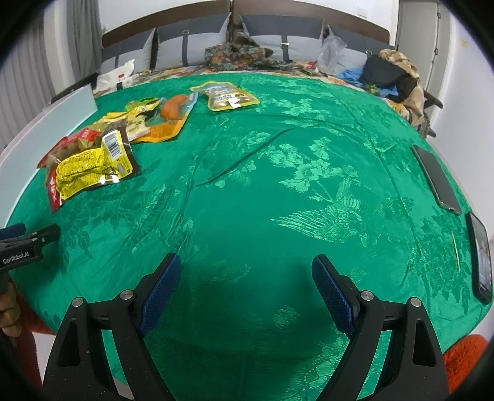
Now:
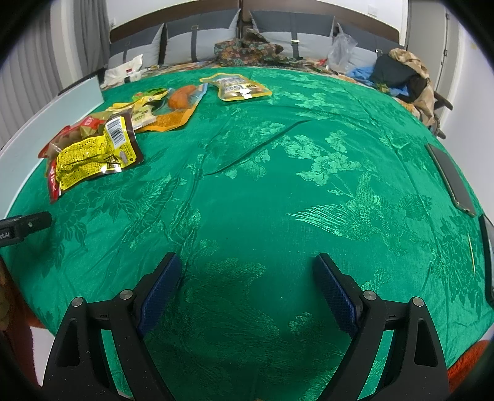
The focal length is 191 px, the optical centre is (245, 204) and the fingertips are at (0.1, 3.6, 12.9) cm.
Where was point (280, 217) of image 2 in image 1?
[264, 223]
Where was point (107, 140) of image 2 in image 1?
[104, 153]
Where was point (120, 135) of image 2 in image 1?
[117, 148]
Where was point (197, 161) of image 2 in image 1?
[189, 172]
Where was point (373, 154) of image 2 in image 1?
[355, 159]
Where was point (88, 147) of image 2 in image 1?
[87, 159]
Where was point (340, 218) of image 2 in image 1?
[319, 222]
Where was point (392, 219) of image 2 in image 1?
[370, 221]
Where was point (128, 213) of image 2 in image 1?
[128, 222]
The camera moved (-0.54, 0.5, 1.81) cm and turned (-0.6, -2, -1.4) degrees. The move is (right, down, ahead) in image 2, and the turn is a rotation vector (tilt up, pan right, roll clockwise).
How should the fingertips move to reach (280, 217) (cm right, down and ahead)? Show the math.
Match in image 1: (264, 223)
Lens distortion: small
With the camera's turn undone = (264, 223) rotated by (0.6, 2, 1.4) degrees = (270, 222)
Parallax in x = 270 - 280 = -10 px
Pixels from centre = 270 - 245 = 25 px
Depth = (focal length * move right - pixels from centre * move ahead) / parallax = (191 * (-0.54) - 25 * 1.81) / (-10) = (-103.14 - 45.25) / (-10) = -148.39 / (-10) = 14.8 cm
Right of the camera = (x - centre x) * depth / focal length = (280 - 245) * 14.8 / 191 = 2.7 cm
Down from the camera = (y - centre y) * depth / focal length = (217 - 204) * 14.8 / 191 = 1.0 cm
From the fingertips = (right, down, depth) - fingertips = (2.7, 1.0, 14.8) - (0.1, 3.6, 12.9) = (2.6, -2.6, 1.9) cm
Between the fingers? no
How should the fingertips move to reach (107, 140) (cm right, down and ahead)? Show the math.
Match in image 1: (104, 153)
Lens distortion: too large to triangulate
Estimated depth ≈ 17.0 cm
Right of the camera ≈ -16.0 cm
Down from the camera ≈ -7.4 cm
From the fingertips = (right, down, depth) - fingertips = (-16.0, -7.4, 17.0) - (0.1, 3.6, 12.9) = (-16.1, -11.0, 4.1) cm
Between the fingers? no
